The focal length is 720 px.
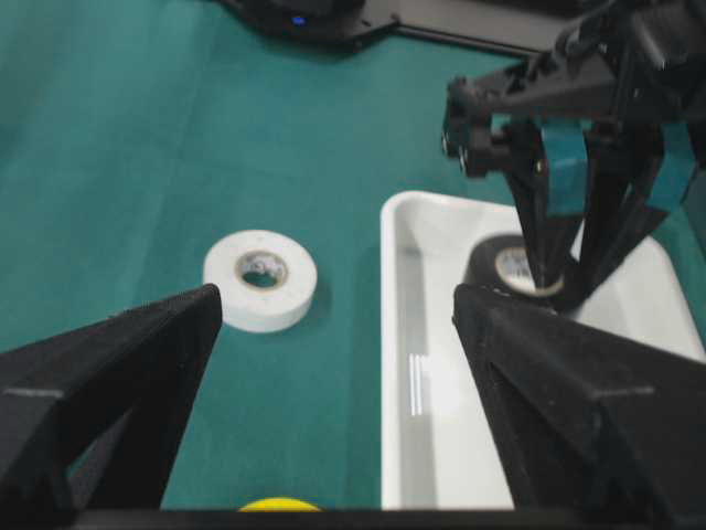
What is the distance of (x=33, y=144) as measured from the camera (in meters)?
0.534

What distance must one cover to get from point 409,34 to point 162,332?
679 mm

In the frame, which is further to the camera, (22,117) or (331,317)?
(22,117)

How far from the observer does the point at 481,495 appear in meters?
0.412

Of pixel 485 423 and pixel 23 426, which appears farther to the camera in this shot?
pixel 485 423

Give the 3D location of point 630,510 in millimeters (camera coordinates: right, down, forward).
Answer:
(31, 26, 80)

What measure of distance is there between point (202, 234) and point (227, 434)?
15.8 centimetres

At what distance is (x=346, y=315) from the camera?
48.3cm

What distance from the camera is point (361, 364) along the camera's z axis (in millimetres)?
458

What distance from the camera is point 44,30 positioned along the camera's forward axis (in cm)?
62.9

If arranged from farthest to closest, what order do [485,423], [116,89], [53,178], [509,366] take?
[116,89], [53,178], [485,423], [509,366]

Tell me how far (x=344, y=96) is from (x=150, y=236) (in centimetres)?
24.5

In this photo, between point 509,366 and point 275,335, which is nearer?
point 509,366

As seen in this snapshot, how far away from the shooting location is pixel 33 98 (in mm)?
567

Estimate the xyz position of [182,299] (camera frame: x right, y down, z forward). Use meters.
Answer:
(-0.031, 0.005, 0.134)

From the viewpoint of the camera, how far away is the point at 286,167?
571 millimetres

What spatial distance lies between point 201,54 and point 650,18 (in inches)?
18.13

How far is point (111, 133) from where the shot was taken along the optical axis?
0.558 metres

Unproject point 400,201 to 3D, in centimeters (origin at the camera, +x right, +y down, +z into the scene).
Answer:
(3.6, -5.3, 51.3)

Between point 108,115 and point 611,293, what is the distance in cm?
41.9

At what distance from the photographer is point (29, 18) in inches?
25.07

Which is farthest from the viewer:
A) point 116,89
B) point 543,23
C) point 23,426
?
point 543,23

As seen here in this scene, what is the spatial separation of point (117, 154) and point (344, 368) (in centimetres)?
24.7
